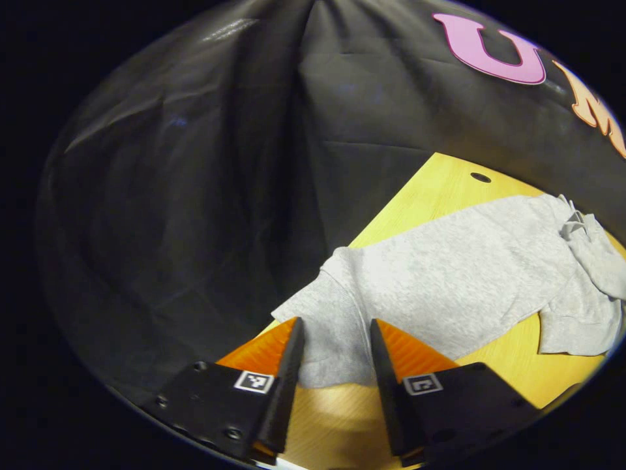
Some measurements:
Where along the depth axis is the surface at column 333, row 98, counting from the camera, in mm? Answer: 482 millimeters.
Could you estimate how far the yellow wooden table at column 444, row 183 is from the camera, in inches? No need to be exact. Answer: 13 inches.
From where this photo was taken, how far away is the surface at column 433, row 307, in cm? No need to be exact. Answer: 15 centimeters.
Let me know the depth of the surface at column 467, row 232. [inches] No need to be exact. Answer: 8 inches.
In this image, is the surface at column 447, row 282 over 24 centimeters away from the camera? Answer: Nope.
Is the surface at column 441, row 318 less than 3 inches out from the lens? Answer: Nope.
